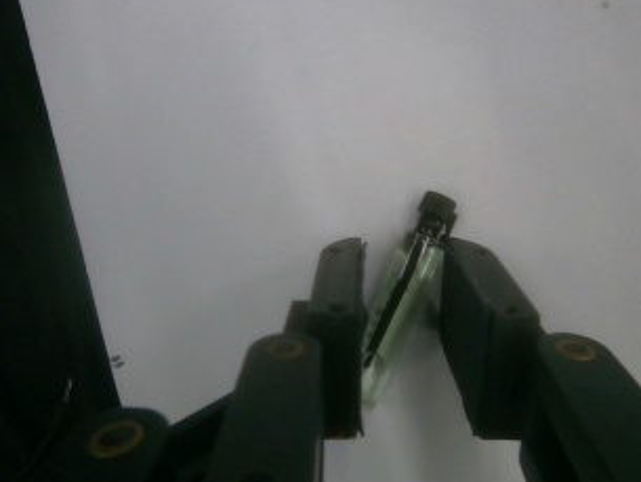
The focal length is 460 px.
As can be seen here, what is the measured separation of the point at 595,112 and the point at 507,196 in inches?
1.18

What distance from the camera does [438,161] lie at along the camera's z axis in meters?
0.110

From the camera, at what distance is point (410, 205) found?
111mm

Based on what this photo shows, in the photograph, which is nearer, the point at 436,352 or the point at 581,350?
the point at 581,350

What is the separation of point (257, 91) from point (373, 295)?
0.194ft

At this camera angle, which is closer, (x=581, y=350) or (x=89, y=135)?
(x=581, y=350)

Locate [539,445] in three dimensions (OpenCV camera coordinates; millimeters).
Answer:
(33, 31, 66)

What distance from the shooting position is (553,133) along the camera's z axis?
107 mm

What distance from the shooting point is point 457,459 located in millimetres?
109

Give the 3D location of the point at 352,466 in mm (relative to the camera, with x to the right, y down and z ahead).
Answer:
(8, 56, 112)

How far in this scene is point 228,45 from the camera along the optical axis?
0.119 m

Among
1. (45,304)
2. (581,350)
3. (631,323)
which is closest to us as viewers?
(581,350)

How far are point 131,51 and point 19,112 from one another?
0.033 m

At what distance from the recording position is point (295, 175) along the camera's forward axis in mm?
115

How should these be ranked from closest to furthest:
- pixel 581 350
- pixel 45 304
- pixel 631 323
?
pixel 581 350 < pixel 631 323 < pixel 45 304

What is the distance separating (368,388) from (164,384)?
0.051 m

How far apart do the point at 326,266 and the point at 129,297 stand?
0.061 m

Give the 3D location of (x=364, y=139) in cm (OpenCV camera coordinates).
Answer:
(1.1, -2.5, 11.3)

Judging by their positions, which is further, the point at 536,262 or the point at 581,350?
the point at 536,262

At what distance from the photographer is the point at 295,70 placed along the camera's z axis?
116 mm

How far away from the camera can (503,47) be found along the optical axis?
11.0 cm

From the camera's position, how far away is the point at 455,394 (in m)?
0.109

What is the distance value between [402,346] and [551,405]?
0.052 meters
